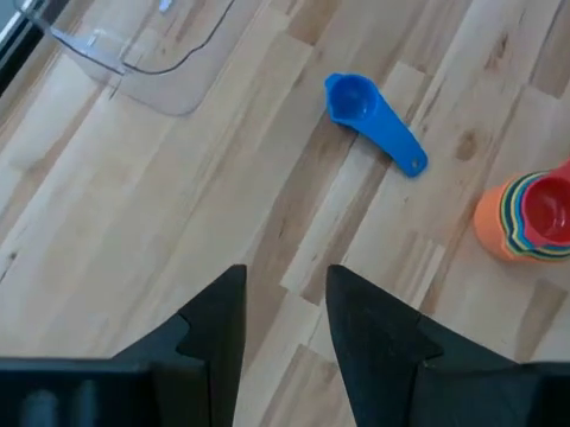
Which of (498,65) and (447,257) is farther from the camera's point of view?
(498,65)

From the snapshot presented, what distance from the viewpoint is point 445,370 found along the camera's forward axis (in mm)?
56

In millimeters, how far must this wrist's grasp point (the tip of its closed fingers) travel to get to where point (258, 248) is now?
280

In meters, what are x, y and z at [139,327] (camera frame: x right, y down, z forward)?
(-0.143, 0.112, 0.365)

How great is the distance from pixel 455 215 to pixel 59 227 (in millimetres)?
407

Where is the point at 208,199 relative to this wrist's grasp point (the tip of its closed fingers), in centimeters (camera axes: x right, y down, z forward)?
(-8.2, -3.4, 28.3)

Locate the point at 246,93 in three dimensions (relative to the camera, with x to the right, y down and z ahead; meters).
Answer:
(-0.043, -0.131, 0.417)

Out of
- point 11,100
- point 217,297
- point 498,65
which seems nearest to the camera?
point 217,297

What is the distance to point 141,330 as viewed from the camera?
14.37 inches

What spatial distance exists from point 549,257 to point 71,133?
476 millimetres

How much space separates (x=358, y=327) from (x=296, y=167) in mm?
331

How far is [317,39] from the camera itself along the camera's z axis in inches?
17.12

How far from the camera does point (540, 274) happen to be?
0.404m

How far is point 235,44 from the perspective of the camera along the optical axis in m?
0.427

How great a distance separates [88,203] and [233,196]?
0.493ft

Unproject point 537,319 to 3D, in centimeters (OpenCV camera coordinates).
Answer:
(24.8, 10.5, 39.5)

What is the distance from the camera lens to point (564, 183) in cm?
35.1

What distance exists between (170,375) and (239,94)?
407mm

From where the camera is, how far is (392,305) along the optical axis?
82 millimetres

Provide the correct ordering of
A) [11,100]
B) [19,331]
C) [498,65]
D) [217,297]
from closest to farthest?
1. [217,297]
2. [19,331]
3. [11,100]
4. [498,65]

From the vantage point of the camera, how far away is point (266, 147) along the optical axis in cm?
40.8

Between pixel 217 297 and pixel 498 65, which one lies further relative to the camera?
pixel 498 65

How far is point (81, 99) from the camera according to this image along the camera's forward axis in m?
0.403

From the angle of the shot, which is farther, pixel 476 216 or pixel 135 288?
pixel 476 216

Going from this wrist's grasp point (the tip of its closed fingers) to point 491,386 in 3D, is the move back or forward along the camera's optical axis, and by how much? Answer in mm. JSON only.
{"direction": "back", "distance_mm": 64}

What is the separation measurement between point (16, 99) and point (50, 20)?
10.0 centimetres

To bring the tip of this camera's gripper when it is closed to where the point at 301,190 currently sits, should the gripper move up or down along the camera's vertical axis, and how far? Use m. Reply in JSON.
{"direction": "up", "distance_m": 0.044}
